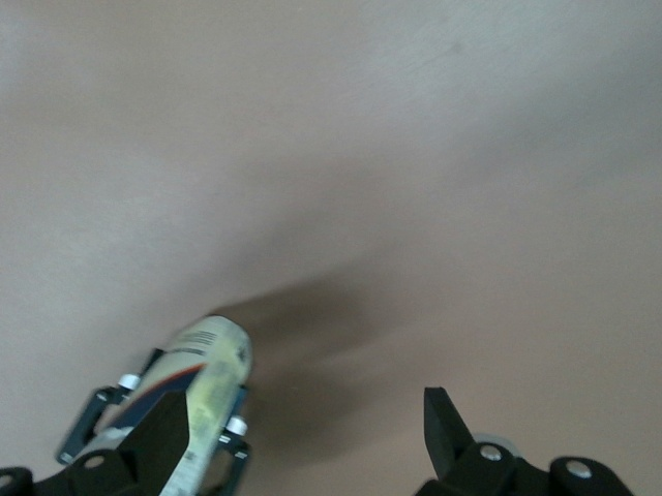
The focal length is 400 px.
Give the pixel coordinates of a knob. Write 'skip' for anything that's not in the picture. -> skip
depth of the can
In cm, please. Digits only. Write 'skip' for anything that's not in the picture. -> 30.9
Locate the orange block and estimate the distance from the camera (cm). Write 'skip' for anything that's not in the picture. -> skip
